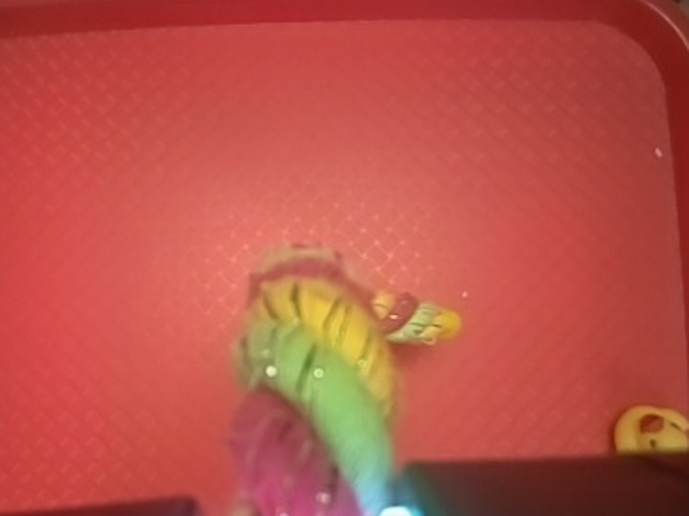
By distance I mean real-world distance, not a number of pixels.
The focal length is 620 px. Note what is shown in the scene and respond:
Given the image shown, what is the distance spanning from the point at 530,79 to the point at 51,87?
23.0cm

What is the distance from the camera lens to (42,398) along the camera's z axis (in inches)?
10.62

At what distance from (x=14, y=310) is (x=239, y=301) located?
0.105m

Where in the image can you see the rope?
(310, 413)

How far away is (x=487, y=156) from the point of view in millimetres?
303

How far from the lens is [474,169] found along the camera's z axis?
30.2 centimetres

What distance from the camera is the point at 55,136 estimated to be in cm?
29.1

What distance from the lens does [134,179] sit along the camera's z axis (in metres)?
0.290

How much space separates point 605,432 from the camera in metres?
0.284

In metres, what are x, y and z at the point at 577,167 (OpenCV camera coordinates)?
(0.111, -0.043, 0.304)

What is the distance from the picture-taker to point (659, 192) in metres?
0.305

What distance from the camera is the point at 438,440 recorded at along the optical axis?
278mm

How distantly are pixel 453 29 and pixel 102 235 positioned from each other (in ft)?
0.641

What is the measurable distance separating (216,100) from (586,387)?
220 millimetres

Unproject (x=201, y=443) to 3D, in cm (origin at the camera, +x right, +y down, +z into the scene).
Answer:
(-6.5, 8.4, 27.2)
